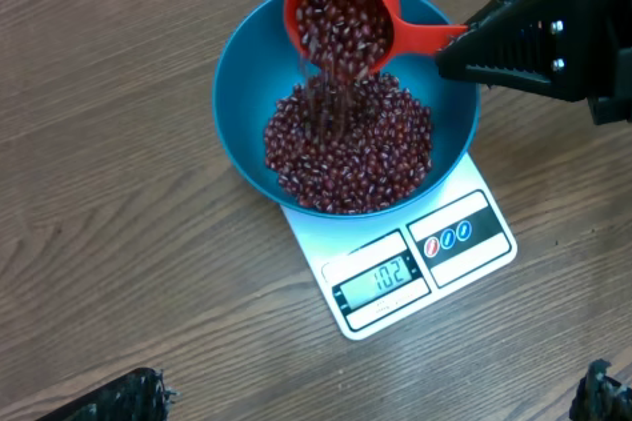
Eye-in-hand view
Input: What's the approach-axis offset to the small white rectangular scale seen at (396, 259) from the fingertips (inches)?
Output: Estimated 8.8 inches.
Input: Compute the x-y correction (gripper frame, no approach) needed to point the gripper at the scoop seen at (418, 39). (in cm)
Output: Go 2.3 centimetres right and 6.7 centimetres up.
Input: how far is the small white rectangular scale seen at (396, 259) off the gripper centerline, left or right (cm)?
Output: Maybe 1.6 centimetres right.
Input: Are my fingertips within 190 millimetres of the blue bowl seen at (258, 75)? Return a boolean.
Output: False
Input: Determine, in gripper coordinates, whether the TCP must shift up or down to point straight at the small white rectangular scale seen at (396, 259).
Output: Shift down.
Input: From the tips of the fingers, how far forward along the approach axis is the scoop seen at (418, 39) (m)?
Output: About 0.190 metres, forward only.
